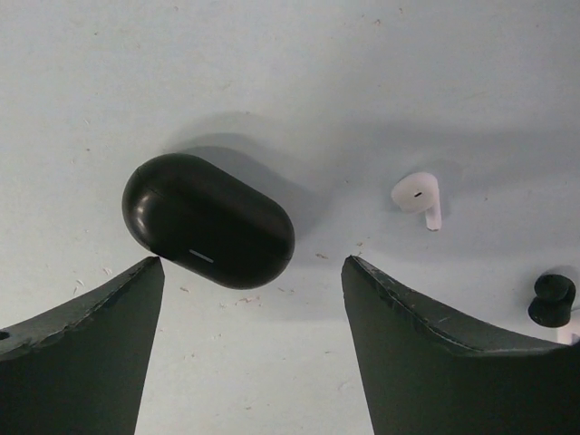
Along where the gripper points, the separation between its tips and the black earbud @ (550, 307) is 0.5 cm.
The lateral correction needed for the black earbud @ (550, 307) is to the right.
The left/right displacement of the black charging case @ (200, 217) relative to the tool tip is 1.7 cm to the left.
